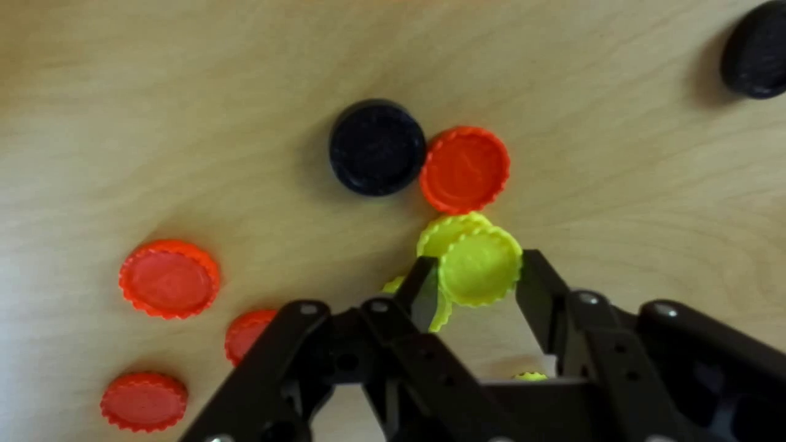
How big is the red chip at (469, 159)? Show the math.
True size ≈ 3.3 cm
Edge pixels: (451, 214), (480, 128)
Size in pixels = √((480 − 451)² + (214 − 128)²) = 91 px
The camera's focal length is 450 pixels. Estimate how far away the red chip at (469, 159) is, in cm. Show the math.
Depth = focal length × true size ÷ size in pixels = 450 × 3.3 ÷ 91 = 16.3 cm
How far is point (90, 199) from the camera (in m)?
0.15
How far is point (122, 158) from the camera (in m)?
0.14
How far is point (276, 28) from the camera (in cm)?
12.8
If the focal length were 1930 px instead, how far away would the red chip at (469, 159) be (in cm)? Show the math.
Depth = focal length × true size ÷ size in pixels = 1930 × 3.3 ÷ 91 = 70.0 cm
